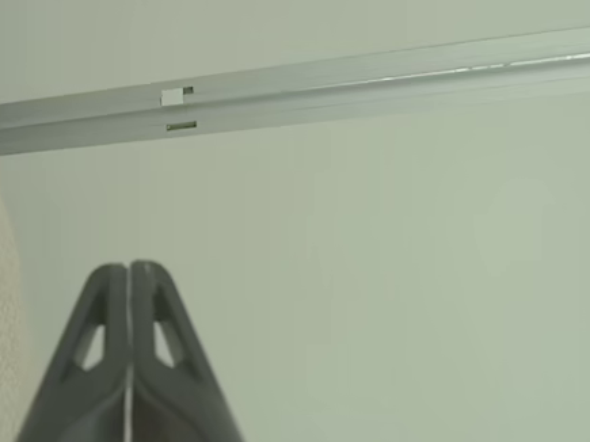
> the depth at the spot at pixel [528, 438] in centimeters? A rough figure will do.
Approximately 103 cm.
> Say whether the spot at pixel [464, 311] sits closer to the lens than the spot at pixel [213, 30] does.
No.
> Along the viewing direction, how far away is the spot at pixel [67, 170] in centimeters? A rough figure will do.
About 74 cm from the camera.
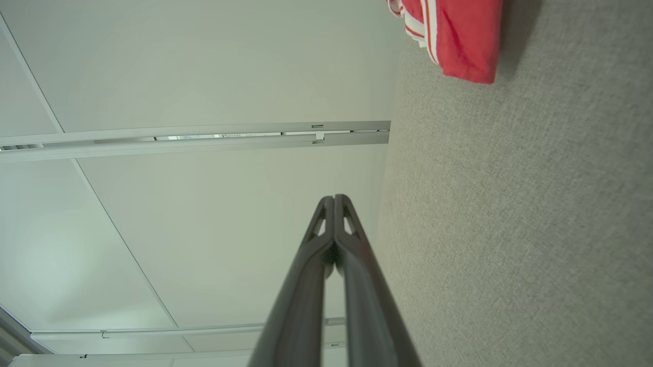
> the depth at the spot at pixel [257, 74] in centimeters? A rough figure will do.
Approximately 64 cm.
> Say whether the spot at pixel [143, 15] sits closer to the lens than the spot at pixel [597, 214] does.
No.
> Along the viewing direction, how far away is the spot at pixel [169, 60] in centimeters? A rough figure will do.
About 60 cm from the camera.
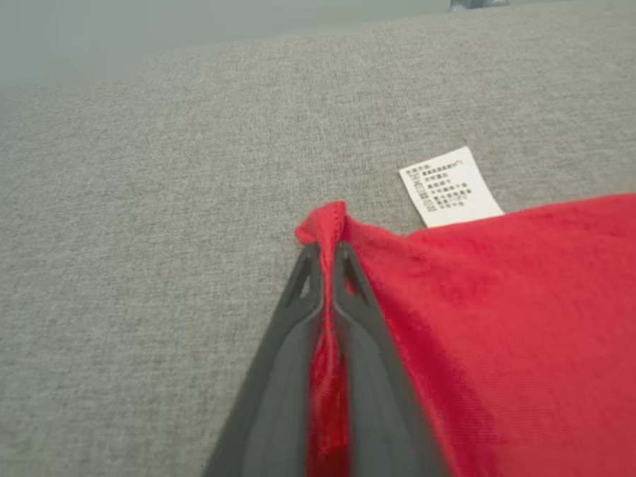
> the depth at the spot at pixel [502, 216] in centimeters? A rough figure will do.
Approximately 11 cm.
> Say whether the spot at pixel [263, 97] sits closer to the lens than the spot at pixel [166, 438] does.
No.
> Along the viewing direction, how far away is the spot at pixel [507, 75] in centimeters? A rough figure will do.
About 15 cm from the camera.
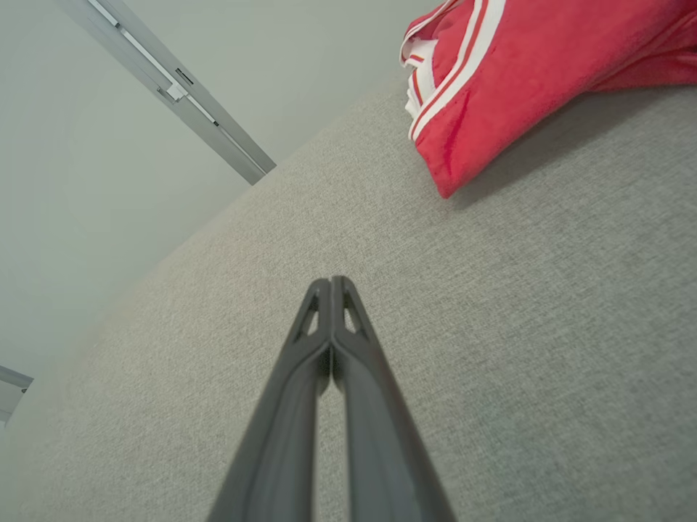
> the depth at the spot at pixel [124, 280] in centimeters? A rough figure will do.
Approximately 85 cm.
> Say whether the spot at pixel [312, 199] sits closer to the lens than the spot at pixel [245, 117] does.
Yes.
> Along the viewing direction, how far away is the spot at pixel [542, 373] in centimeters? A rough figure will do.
About 14 cm from the camera.
